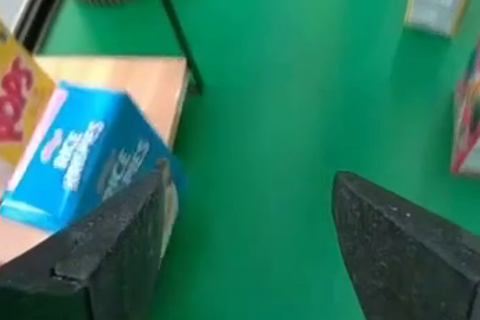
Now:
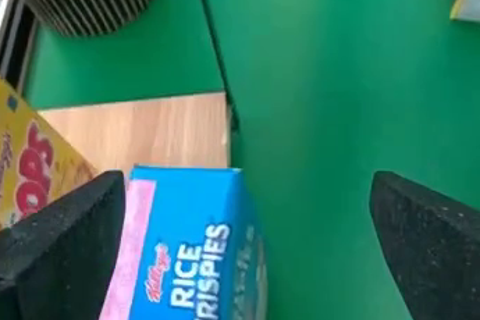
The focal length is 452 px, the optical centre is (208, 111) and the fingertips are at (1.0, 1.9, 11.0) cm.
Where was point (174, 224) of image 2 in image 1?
[71, 118]
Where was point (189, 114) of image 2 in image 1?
[156, 72]
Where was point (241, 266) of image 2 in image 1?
[125, 163]
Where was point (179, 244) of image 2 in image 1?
[70, 130]
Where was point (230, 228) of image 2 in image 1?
[105, 125]
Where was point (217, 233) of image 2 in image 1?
[95, 126]
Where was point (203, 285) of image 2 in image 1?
[76, 156]
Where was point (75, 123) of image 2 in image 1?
[68, 66]
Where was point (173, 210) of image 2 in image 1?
[73, 109]
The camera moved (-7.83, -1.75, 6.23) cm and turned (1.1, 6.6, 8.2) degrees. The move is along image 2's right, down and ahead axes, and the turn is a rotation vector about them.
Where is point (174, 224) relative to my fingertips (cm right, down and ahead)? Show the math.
Match in image 1: (71, 118)
Lens distortion: small
Without the rotation = (71, 118) rotated by (-1.1, -6.6, -8.2) degrees = (15, 151)
Disparity in x = 15 - 174 = -159 px
Pixels from centre = 15 - 208 = -193 px
Depth = (focal length * move right - pixels from centre * move ahead) / disparity = (452 * (-7.83) - (-193) * 6.23) / (-159) = (-3539.16 - (-1202.39)) / (-159) = -2336.77 / (-159) = 14.7 cm
Right of the camera = (x - centre x) * depth / focal length = (174 - 208) * 14.7 / 452 = -1.1 cm
Down from the camera = (y - centre y) * depth / focal length = (224 - 111) * 14.7 / 452 = 3.7 cm
Offset = (right, down, depth) - fingertips = (-1.1, 3.7, 14.7) - (1.0, 1.9, 11.0) = (-2.1, 1.8, 3.7) cm
Between the fingers? no
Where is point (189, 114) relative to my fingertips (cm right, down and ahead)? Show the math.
Match in image 1: (156, 72)
Lens distortion: small
Without the rotation = (156, 72) rotated by (-1.1, -6.6, -8.2) degrees = (98, 92)
Disparity in x = 98 - 189 = -91 px
Pixels from centre = 98 - 208 = -110 px
Depth = (focal length * move right - pixels from centre * move ahead) / disparity = (452 * (-7.83) - (-110) * 6.23) / (-91) = (-3539.16 - (-685.3)) / (-91) = -2853.86 / (-91) = 31.4 cm
Right of the camera = (x - centre x) * depth / focal length = (189 - 208) * 31.4 / 452 = -1.3 cm
Down from the camera = (y - centre y) * depth / focal length = (114 - 111) * 31.4 / 452 = 0.2 cm
Offset = (right, down, depth) - fingertips = (-1.3, 0.2, 31.4) - (1.0, 1.9, 11.0) = (-2.3, -1.7, 20.4) cm
Between the fingers? no
